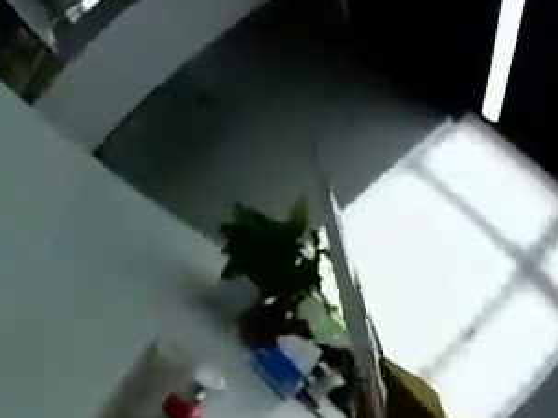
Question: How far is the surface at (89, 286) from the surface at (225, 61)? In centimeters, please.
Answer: I'd say 309.5 centimeters.

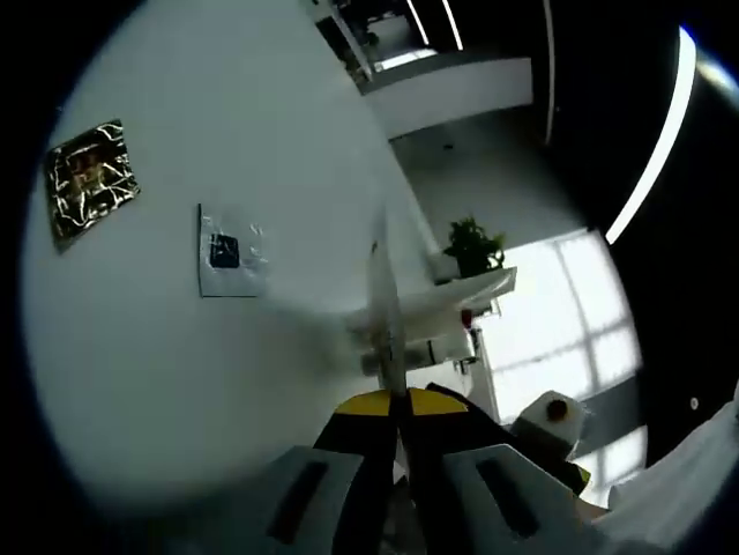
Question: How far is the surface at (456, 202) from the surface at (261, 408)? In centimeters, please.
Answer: I'd say 287.1 centimeters.

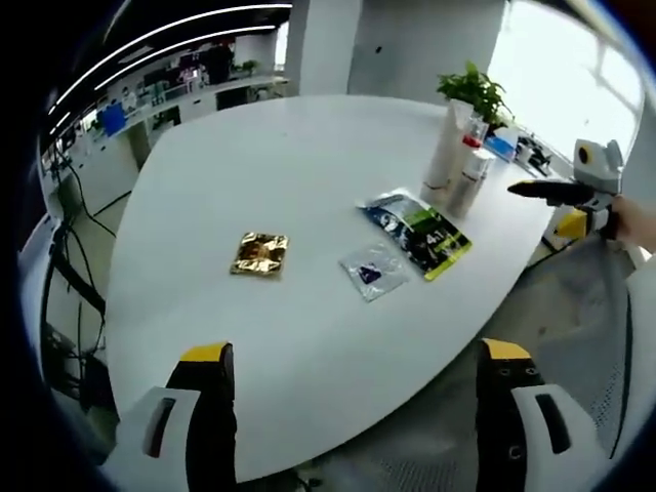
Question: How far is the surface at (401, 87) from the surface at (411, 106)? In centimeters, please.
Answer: I'd say 184.5 centimeters.

